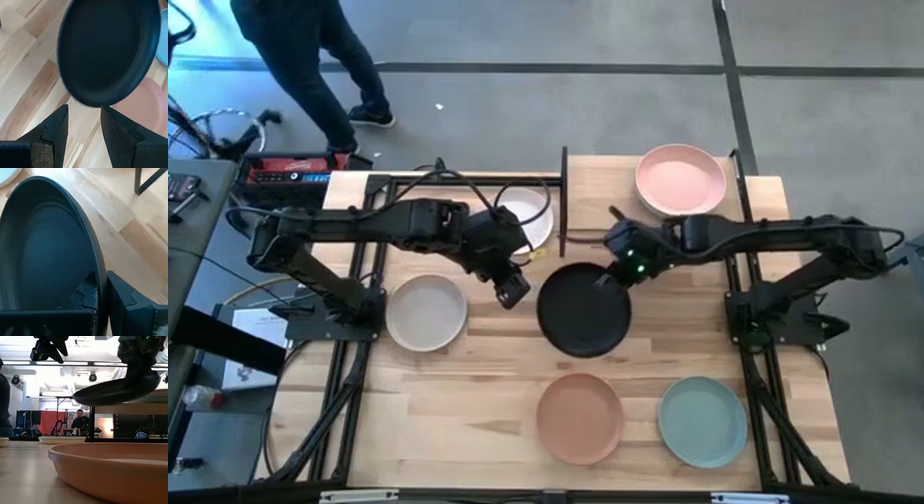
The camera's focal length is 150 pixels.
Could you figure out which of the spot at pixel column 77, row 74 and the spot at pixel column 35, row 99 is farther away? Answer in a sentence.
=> Seen from the camera, of the spot at pixel column 77, row 74 and the spot at pixel column 35, row 99 the further one is the spot at pixel column 35, row 99.
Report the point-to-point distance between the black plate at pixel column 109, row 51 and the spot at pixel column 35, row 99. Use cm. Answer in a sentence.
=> Taking depth into account, the black plate at pixel column 109, row 51 and the spot at pixel column 35, row 99 are 17.8 cm apart.
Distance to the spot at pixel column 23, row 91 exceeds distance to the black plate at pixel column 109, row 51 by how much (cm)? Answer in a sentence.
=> The front-to-back separation from the black plate at pixel column 109, row 51 back to the spot at pixel column 23, row 91 is 5.4 cm.
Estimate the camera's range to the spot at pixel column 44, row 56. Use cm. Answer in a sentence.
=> The camera's distance to the spot at pixel column 44, row 56 comes out to 32.8 cm.
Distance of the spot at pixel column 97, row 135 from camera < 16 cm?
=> No
